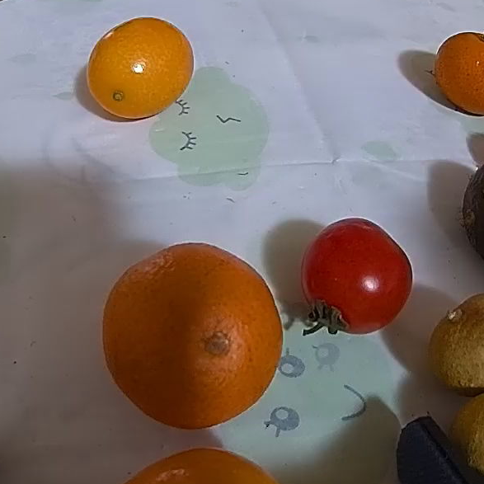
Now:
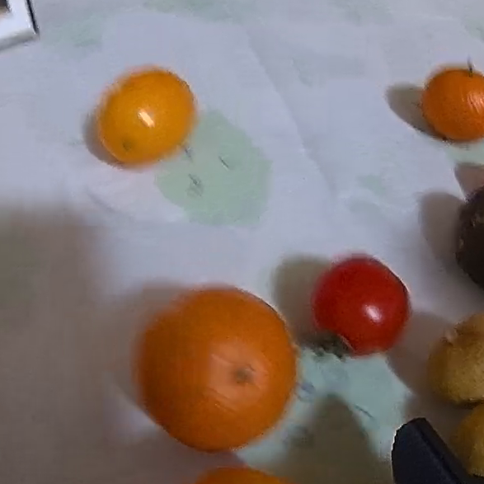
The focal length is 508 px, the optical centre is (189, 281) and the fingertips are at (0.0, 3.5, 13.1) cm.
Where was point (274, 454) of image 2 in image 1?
[252, 435]
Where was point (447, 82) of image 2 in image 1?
[462, 49]
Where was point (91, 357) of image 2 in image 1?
[64, 320]
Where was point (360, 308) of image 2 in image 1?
[357, 279]
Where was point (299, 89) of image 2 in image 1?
[307, 50]
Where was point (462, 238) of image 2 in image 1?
[473, 211]
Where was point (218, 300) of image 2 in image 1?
[196, 261]
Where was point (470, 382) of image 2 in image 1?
[473, 368]
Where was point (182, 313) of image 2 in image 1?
[155, 273]
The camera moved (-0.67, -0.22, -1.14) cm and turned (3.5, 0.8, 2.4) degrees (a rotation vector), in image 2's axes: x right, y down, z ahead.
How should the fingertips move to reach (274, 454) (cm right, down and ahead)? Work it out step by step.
Match in image 1: (252, 435)
Lens distortion: significant, but it mostly cancels in the depth
Corrected for the turn = (252, 435) rotated by (-3.5, -0.8, -2.4) degrees = (253, 467)
Parallax in x = 253 − 274 = -21 px
Pixels from centre = 253 − 189 = 64 px
Depth = (focal length × move right − pixels from centre × move ahead) ÷ parallax = (508 × (-0.67) − 64 × (-1.14)) ÷ (-21) = (-340.36 − (-72.96)) ÷ (-21) = -267.4 ÷ (-21) = 12.7 cm
Right of the camera ≈ 2.2 cm
Down from the camera ≈ 4.6 cm
Offset = (right, down, depth) − fingertips = (2.2, 4.6, 12.7) − (0.0, 3.5, 13.1) = (2.2, 1.1, -0.4) cm
If I closed now, would that point be between the fingertips? maybe
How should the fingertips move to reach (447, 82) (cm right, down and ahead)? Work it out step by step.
Match in image 1: (462, 49)
Lens distortion: too large to triangulate
Depth ≈ 19.3 cm
Right of the camera ≈ 11.5 cm
Down from the camera ≈ -8.8 cm
Offset = (right, down, depth) − fingertips = (11.5, -8.8, 19.3) − (0.0, 3.5, 13.1) = (11.5, -12.3, 6.2) cm
If I closed now, would that point be between the fingertips? no
